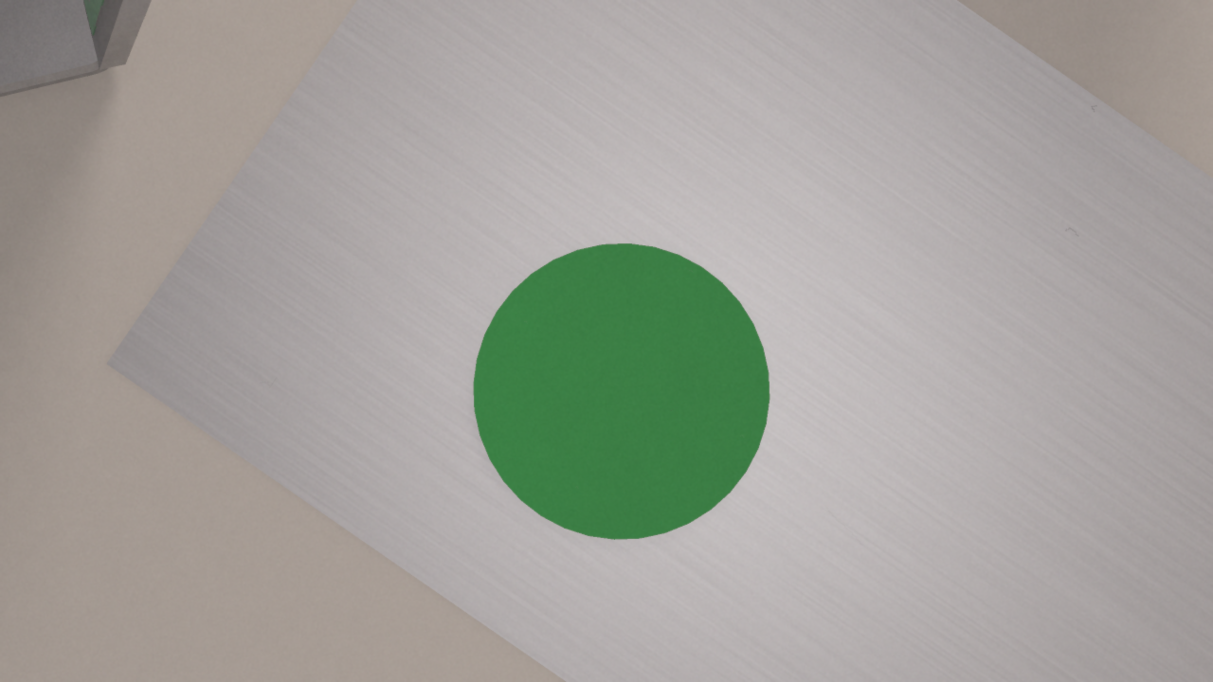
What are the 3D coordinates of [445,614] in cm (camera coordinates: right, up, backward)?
(-4.9, -8.4, -79.6)

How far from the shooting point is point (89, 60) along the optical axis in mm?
781

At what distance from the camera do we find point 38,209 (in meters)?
0.794

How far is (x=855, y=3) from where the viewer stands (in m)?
0.792

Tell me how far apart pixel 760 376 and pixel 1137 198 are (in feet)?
0.418

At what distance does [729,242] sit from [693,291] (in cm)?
1.9

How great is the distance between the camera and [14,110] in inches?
31.23

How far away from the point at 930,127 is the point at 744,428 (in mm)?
108

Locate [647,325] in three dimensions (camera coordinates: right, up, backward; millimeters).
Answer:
(13, 5, -790)

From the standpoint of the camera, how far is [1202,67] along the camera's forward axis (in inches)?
31.21

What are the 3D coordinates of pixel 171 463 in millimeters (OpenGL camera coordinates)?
(-133, -38, -795)

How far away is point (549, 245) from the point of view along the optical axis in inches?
31.24

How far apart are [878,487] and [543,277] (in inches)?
4.76

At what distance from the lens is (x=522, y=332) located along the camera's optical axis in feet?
2.592

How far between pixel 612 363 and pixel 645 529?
0.169 ft

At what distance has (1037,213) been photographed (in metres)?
0.793

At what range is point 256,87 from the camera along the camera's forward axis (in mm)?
793

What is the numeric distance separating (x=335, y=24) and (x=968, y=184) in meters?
0.199
